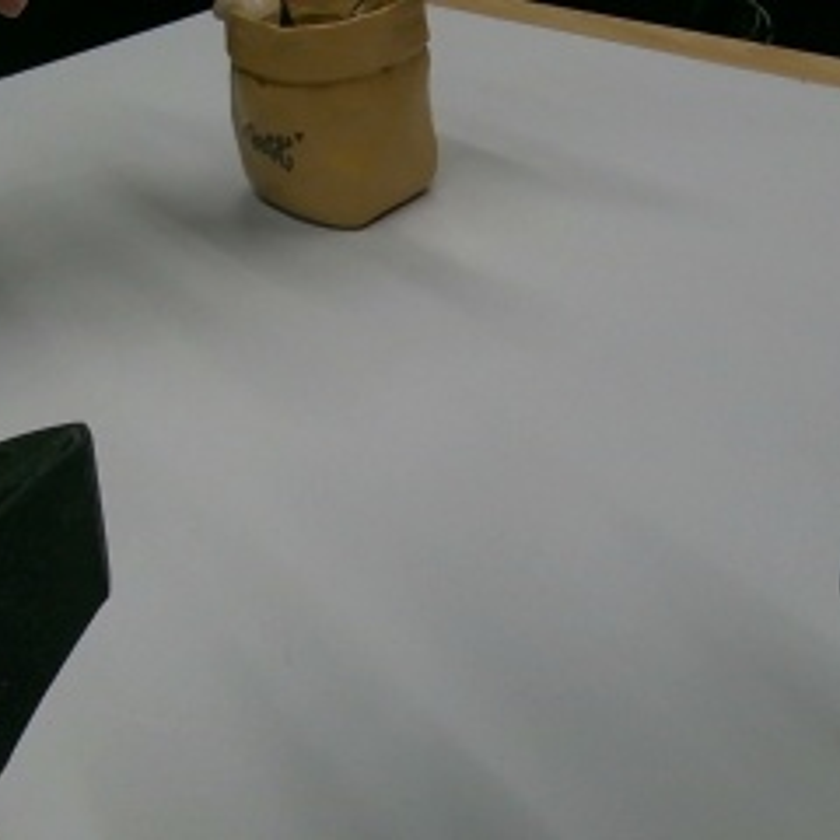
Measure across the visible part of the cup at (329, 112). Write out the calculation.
Actual size ~ 7.7 cm
Endpoints: (233, 119), (428, 105)
Size in pixels = sqrt((428 - 233)**2 + (119 - 105)**2) = 196 px
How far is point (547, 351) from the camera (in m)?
0.236
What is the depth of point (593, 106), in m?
0.368
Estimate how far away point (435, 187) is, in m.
0.322
